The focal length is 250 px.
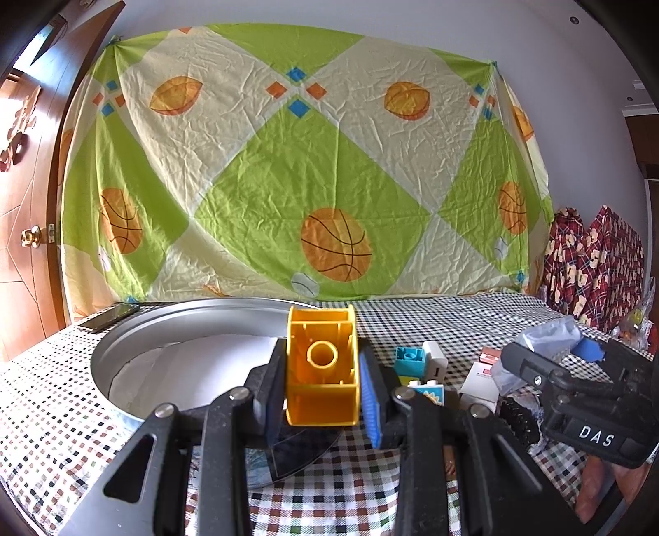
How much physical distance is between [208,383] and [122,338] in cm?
12.0

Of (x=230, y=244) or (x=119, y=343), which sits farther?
(x=230, y=244)

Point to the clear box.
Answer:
[544,334]

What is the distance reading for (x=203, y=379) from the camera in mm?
245

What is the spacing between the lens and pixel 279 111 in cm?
45.2

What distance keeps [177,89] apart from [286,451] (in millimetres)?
705

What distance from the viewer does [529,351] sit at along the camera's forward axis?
110mm

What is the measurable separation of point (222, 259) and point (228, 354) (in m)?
0.282

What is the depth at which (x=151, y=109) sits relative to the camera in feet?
1.281

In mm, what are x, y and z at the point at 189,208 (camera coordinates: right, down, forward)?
(-290, -161, 481)

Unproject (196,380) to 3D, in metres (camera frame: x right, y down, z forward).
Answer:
(-0.141, 0.111, 0.243)

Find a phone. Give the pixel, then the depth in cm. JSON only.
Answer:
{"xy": [109, 318], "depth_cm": 38.6}

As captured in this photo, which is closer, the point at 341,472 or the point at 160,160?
the point at 341,472

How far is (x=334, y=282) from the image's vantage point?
1.845ft

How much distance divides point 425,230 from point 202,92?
0.629 m

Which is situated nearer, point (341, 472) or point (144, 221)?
point (341, 472)

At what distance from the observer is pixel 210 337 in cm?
34.6

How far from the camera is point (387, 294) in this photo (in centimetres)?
58.8

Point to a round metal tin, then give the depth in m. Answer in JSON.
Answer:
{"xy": [136, 330], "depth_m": 0.247}

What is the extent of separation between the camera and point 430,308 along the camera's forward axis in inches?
20.76

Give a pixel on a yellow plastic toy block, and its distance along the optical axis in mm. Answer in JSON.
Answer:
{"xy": [321, 396], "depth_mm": 103}
